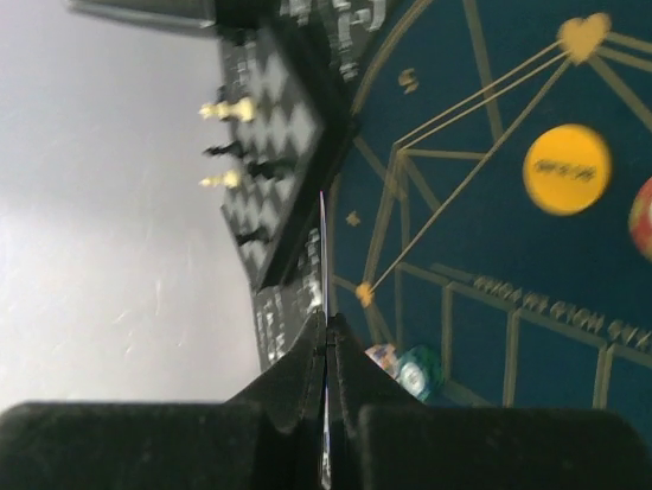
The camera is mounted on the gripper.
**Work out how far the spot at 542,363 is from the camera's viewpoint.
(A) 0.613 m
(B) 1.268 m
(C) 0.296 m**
C

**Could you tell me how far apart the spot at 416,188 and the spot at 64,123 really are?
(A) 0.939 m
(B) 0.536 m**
B

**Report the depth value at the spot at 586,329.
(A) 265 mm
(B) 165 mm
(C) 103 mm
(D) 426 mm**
A

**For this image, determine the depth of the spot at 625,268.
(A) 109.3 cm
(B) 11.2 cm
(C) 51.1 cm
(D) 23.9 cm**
D

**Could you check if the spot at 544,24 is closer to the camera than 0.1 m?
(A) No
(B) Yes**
A

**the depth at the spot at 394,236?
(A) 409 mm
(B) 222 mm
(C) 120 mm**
A

